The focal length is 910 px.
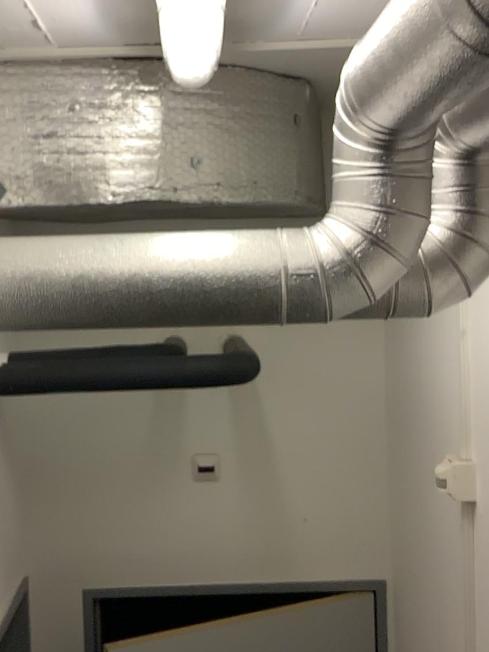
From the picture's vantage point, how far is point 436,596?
96.0 inches

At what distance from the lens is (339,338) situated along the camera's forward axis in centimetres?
298

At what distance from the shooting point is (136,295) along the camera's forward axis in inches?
52.2

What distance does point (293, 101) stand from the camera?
7.77ft

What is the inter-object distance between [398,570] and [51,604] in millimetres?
1127

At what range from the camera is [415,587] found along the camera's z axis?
275 cm

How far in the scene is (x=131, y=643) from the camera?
2.67 meters

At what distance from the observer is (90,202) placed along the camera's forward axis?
82.7 inches

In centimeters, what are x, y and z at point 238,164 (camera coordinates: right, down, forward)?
(-2, -40, 226)

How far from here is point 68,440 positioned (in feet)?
9.63

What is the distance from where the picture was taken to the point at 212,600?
113 inches

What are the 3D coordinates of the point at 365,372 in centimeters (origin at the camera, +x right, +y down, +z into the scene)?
(39, 15, 300)

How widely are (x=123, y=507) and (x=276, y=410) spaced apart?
0.59m

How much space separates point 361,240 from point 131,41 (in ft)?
2.91

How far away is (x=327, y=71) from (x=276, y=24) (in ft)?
1.66

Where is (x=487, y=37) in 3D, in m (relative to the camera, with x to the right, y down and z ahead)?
(0.20, -0.24, 0.75)
